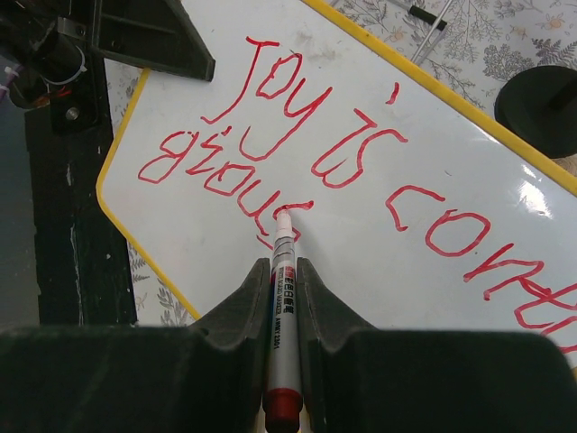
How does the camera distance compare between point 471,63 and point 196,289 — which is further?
point 471,63

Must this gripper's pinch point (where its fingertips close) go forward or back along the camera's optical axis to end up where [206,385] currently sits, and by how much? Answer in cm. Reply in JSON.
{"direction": "back", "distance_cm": 10.6}

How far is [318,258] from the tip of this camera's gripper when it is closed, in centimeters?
5.2

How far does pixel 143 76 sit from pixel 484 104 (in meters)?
0.389

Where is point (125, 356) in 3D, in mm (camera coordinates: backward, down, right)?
(-33, 13, -15)

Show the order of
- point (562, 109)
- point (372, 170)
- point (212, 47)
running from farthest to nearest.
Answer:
1. point (562, 109)
2. point (212, 47)
3. point (372, 170)

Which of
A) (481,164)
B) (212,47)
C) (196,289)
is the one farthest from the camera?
(196,289)

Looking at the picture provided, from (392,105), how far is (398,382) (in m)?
0.164

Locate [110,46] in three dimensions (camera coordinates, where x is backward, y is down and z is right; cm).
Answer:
(-22.7, -11.3, -11.6)

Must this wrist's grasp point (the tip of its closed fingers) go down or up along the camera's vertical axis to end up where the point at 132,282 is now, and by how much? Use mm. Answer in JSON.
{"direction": "down", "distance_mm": 56}

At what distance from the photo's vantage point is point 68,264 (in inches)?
17.36

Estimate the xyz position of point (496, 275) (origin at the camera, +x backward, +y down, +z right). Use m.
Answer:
(-0.157, 0.025, 0.093)

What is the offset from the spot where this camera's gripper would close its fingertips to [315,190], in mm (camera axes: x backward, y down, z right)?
(-46, -35, 16)

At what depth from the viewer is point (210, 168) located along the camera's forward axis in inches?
8.91

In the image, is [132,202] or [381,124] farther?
[132,202]

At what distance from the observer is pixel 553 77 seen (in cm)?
41.0

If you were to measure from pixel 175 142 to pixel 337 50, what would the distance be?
4.75 inches

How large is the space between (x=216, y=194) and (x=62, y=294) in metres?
0.329

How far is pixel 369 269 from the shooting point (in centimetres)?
18.5

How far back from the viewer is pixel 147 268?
42.7cm

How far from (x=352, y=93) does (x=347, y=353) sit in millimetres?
164

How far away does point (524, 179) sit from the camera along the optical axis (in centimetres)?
15.0

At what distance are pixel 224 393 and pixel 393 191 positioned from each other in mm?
145

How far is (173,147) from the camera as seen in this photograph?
238 mm

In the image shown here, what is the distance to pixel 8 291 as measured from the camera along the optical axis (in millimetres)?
441

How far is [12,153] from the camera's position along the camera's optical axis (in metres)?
0.492

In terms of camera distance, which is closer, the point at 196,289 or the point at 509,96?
the point at 196,289
